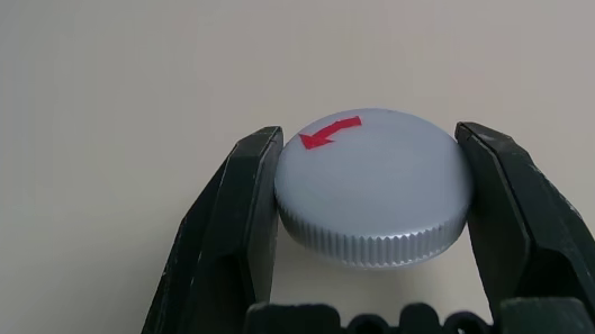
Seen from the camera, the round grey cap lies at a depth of 4.2 inches.
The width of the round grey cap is 1.9 inches.
